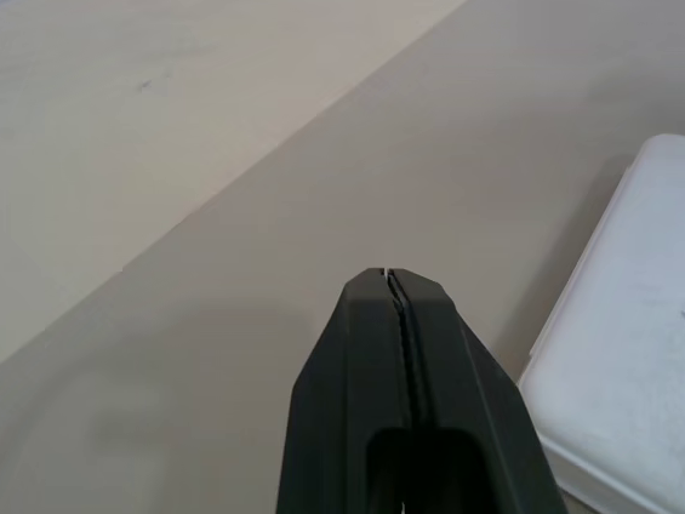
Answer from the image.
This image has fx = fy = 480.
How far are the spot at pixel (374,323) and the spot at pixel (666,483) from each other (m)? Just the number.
0.113
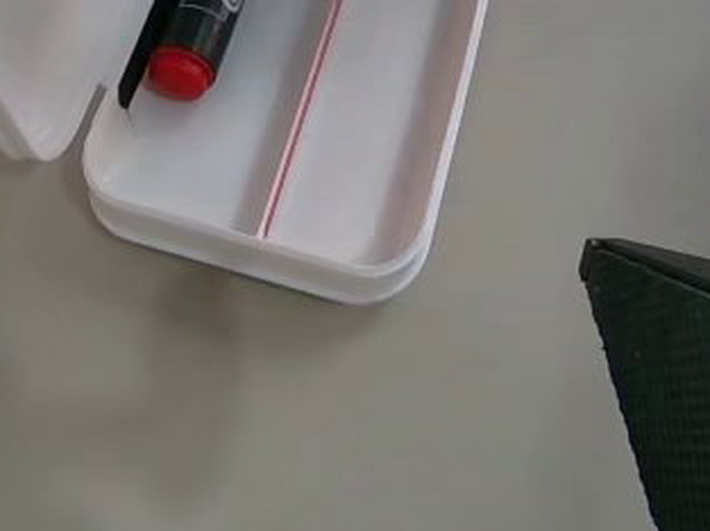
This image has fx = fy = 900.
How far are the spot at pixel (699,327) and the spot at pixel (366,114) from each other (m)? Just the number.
0.155
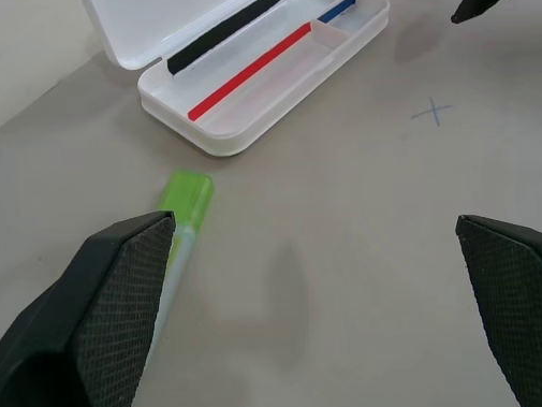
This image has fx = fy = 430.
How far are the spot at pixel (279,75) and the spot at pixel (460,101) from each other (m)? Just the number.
0.121
